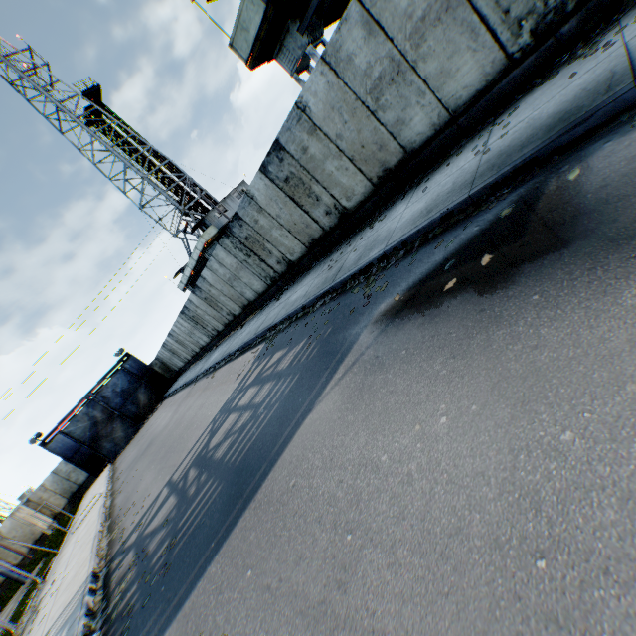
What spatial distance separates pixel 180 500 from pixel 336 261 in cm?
677

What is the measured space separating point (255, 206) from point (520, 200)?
894 centimetres

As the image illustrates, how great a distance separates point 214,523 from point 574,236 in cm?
559

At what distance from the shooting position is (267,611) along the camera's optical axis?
270cm

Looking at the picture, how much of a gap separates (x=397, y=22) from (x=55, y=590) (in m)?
17.3

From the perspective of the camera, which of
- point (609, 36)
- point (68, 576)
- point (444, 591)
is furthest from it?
point (68, 576)

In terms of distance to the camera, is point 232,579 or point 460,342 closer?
point 460,342

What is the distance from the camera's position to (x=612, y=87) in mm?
3502

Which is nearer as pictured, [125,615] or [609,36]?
[609,36]

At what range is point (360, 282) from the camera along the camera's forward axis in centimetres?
676

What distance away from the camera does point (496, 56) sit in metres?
5.67

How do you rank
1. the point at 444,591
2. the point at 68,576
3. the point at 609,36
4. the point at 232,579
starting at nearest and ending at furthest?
the point at 444,591 → the point at 232,579 → the point at 609,36 → the point at 68,576

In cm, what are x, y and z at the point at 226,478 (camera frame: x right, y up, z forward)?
(-157, -273, 542)

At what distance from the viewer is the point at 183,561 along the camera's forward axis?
4.59m

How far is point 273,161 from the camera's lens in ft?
30.8

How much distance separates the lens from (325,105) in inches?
299

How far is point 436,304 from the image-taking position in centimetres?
380

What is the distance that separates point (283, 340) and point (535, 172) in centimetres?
651

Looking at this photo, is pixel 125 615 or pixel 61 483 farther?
pixel 61 483

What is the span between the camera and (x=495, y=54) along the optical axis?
5652mm

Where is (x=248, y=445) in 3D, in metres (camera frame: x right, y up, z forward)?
(-1.21, -2.24, 5.59)

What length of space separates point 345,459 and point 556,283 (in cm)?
247

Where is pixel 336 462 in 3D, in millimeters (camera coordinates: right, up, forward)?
(191, -1504, 3309)
